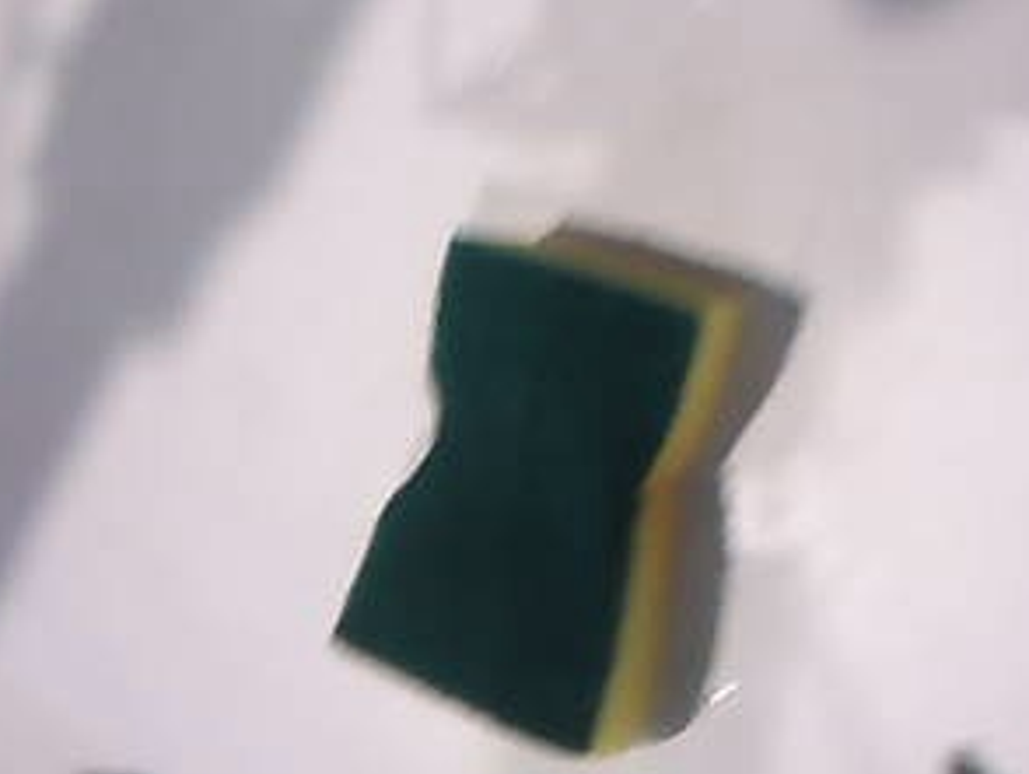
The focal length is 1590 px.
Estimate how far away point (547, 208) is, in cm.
40.4
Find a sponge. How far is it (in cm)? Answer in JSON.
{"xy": [554, 495], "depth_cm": 35.0}
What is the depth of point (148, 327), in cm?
46.0
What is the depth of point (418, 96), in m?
0.429
